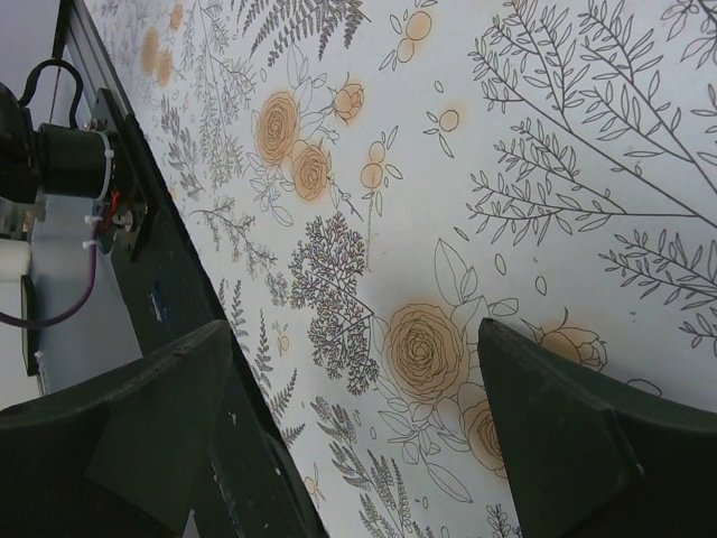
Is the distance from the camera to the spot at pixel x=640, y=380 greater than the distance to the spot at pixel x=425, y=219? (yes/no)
no
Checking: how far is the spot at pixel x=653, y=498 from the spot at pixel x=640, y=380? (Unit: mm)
69
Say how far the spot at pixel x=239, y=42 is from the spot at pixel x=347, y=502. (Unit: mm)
266
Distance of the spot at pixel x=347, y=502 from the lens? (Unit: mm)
203
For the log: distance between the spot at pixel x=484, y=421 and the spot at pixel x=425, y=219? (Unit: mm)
77
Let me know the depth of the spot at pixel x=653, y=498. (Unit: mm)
62
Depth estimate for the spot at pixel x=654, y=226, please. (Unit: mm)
118
